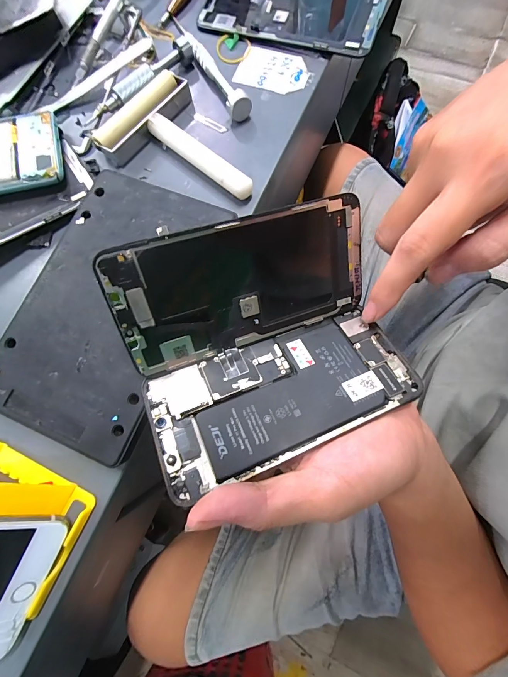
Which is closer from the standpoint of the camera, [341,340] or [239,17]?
[341,340]

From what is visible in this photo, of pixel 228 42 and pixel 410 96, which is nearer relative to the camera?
pixel 228 42

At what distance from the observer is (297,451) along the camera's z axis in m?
0.157

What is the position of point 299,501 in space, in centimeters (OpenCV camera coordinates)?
(2.1, 7.6, 14.0)

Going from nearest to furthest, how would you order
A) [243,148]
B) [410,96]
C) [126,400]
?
[126,400], [243,148], [410,96]

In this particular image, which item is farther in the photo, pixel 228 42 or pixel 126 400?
pixel 228 42

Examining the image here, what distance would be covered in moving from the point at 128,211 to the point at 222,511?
0.197 m

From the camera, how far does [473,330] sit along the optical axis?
0.293 m

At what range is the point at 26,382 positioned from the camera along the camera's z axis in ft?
0.609

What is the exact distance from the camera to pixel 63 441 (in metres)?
0.178

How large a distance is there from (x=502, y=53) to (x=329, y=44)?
152.9 centimetres

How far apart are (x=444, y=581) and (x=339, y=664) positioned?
0.831m

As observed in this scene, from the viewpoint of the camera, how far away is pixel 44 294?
0.200 metres

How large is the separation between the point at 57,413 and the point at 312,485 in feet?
0.503

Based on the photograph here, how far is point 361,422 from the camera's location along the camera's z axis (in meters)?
0.166

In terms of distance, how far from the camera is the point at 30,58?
0.253 meters

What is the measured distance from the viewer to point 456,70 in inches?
44.29

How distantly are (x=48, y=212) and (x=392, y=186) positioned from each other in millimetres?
455

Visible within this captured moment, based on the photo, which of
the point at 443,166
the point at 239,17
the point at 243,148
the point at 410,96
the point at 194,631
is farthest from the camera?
the point at 410,96

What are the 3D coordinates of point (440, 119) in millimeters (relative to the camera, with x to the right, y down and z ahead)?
(99, -116, 159)

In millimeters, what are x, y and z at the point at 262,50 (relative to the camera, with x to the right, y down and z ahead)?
(7, -242, 252)

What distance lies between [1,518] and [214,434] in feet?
0.370

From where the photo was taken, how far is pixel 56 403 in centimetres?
18.2
